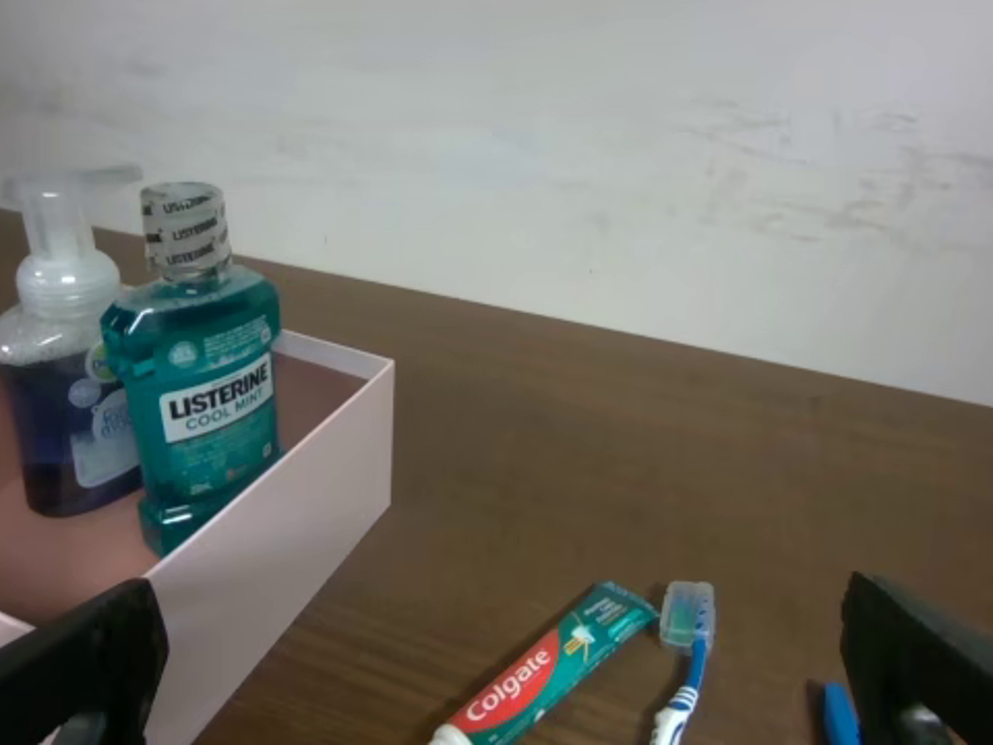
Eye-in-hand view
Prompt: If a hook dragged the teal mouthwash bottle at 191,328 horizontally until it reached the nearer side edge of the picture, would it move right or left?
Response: left

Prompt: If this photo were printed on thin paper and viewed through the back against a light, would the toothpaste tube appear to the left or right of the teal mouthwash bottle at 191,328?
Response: left

